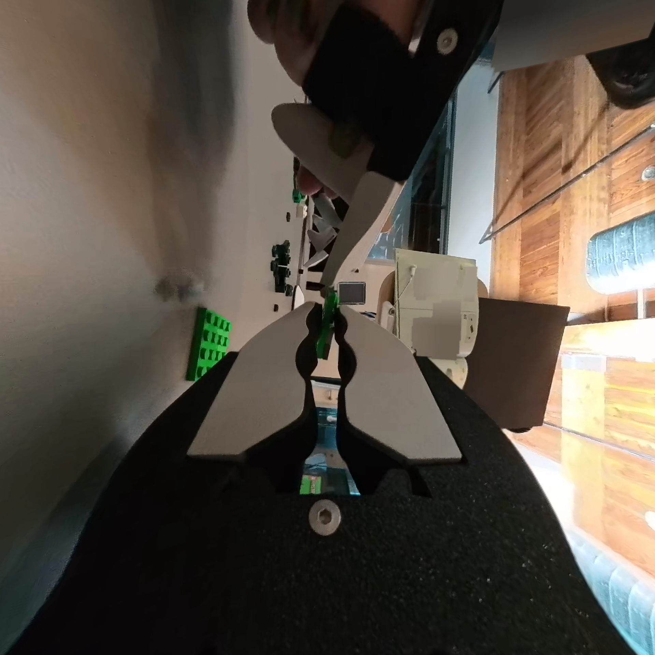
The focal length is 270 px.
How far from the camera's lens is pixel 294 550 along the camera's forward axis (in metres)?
0.045

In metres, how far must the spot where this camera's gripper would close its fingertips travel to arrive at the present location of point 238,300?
0.064

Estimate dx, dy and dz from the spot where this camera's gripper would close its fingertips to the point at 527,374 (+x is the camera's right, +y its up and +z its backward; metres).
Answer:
(0.438, -0.112, -0.459)

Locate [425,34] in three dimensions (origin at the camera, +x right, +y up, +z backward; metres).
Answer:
(0.029, 0.085, -0.080)

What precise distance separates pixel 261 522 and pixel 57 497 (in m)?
0.051

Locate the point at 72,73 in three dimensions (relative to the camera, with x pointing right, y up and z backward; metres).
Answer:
(-0.052, 0.052, -0.056)

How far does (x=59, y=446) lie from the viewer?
61mm

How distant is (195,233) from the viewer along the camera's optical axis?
11.2 centimetres

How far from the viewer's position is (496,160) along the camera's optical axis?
4127 millimetres

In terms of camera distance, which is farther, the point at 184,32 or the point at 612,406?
the point at 612,406

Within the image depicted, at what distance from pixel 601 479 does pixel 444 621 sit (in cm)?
383.0

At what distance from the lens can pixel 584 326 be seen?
231.0 centimetres

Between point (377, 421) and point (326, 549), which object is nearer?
point (326, 549)

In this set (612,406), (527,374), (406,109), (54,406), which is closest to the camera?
(54,406)

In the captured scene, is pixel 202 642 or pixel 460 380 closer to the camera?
pixel 202 642

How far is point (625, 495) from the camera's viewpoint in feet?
7.869

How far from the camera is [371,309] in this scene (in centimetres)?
409.3

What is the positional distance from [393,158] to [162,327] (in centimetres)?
9.9

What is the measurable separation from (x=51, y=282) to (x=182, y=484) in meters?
0.049

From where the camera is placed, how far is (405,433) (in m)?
0.068

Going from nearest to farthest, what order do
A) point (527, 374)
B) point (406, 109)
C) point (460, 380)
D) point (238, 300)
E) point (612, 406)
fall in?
point (406, 109)
point (238, 300)
point (460, 380)
point (527, 374)
point (612, 406)

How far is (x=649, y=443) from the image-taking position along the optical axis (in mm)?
2260

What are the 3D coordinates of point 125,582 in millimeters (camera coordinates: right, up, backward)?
(-31, -39, -42)

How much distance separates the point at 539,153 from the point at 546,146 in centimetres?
12.0

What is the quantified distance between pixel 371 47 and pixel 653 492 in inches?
143.56

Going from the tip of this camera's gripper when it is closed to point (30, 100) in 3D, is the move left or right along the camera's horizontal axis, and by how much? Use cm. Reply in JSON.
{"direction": "left", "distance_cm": 5.3}

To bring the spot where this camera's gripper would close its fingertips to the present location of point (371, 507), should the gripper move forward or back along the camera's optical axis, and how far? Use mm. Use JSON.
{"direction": "back", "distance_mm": 92}
